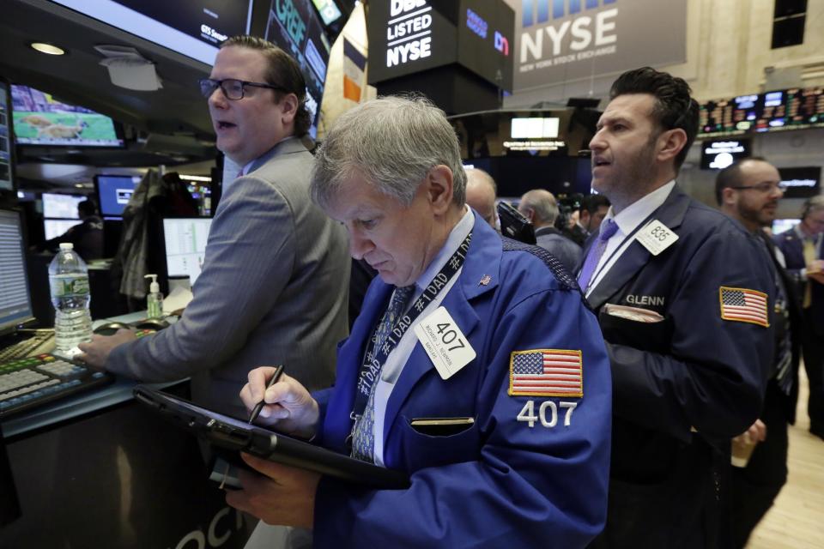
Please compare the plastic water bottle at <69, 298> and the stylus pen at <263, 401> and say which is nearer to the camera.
Looks like the stylus pen.
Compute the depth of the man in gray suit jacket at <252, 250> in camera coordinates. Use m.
0.920 m, roughly.
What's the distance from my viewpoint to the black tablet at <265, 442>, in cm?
The depth is 53.8 cm.
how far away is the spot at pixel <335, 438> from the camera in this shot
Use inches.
It's about 29.5 in away.
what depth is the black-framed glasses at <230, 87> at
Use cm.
Estimated at 108.4 cm.
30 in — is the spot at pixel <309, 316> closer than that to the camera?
No
